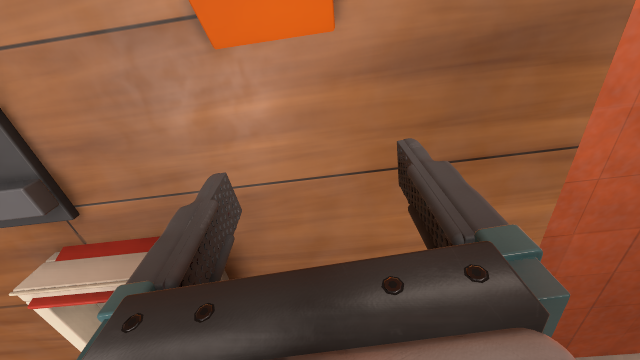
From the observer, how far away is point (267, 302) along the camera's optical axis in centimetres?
6.1

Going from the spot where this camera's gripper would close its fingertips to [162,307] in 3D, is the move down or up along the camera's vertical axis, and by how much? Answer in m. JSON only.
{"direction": "down", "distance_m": 0.032}

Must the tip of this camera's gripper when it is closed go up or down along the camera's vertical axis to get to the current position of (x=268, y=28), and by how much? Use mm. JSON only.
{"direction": "up", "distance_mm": 104}

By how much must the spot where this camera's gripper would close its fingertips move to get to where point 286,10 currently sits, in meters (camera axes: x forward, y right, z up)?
(0.022, -0.019, 0.110)

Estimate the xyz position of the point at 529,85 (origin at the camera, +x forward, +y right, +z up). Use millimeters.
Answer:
(210, 164, 74)

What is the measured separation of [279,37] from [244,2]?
3.1 cm

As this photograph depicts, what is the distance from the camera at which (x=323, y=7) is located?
0.576ft

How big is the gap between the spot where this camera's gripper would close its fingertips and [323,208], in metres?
0.122

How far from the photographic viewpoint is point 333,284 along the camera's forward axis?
0.202ft

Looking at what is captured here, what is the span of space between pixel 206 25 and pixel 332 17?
85 millimetres

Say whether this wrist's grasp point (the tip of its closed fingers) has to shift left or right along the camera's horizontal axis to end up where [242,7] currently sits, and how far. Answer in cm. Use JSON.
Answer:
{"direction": "left", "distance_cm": 4.6}

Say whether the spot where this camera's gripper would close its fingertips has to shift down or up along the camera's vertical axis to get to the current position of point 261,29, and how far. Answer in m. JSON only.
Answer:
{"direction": "up", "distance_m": 0.103}

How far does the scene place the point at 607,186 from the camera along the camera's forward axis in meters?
1.208

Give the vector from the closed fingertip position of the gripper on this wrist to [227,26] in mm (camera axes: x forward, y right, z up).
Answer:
(29, -60, 103)

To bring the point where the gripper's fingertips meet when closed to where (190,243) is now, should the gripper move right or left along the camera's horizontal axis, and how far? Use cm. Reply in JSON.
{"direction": "left", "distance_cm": 4.6}

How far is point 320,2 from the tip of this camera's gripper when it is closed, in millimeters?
115

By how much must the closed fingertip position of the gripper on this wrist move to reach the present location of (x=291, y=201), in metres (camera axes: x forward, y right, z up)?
(0.113, -0.025, -0.023)

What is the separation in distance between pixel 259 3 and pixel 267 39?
0.082 feet

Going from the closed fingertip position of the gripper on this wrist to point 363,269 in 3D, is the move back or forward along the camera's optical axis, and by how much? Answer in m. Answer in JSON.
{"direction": "back", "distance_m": 0.090}

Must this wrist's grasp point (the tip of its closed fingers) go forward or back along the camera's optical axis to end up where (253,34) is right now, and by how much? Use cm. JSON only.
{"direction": "forward", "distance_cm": 3.5}
